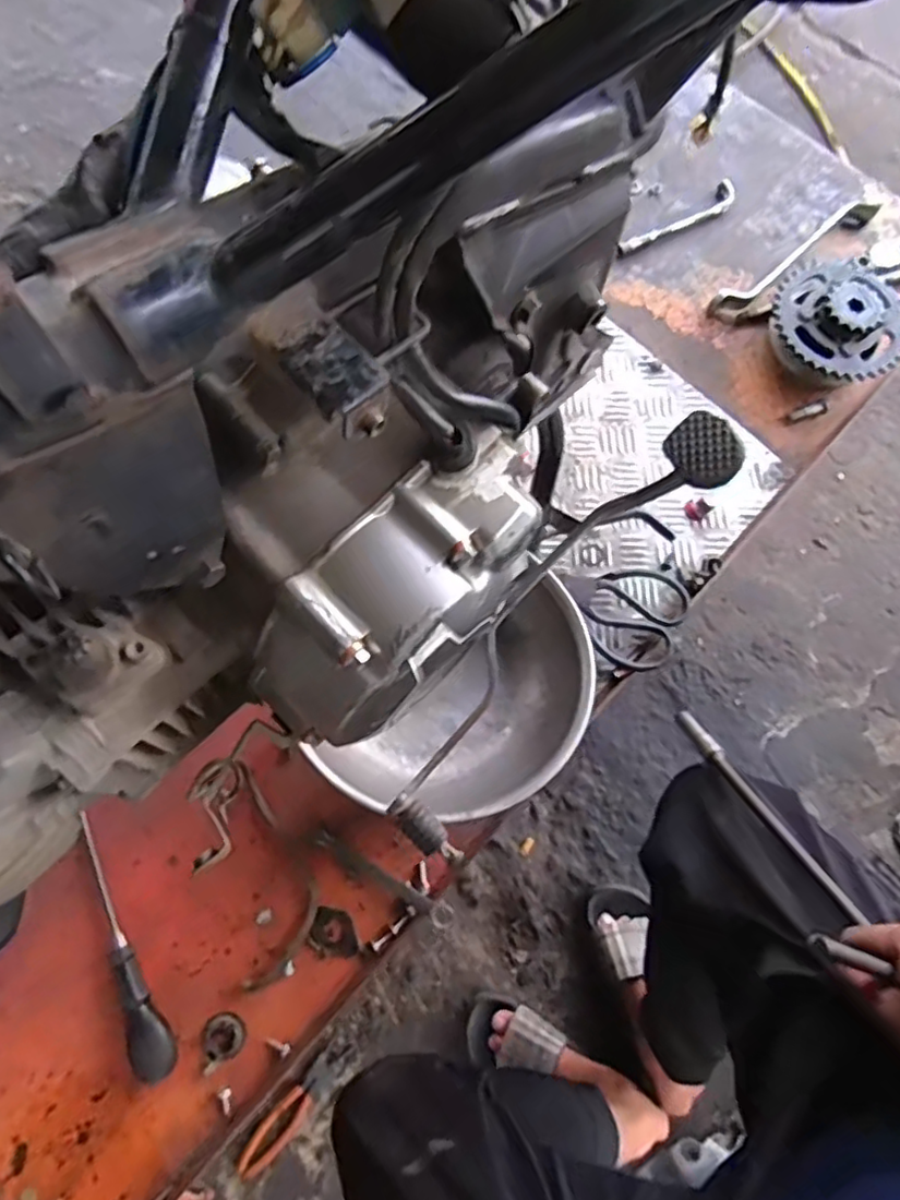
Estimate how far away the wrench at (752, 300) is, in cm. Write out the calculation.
Edge pixels: (714, 317), (882, 204)
Actual size across the line of sight ~ 23.5 cm
Size in pixels = sqrt((882 - 714)**2 + (317 - 204)**2) = 202 px
Focal length ~ 680 px
Depth = focal length * actual size / size in pixels = 680 * 23.5 / 202 = 79.1 cm
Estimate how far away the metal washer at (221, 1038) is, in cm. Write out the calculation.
Edge pixels: (223, 1011), (223, 1062)
Actual size across the line of sight ~ 4.2 cm
Size in pixels = 1062 - 1011 = 51 px
Depth = focal length * actual size / size in pixels = 680 * 4.2 / 51 = 56.0 cm
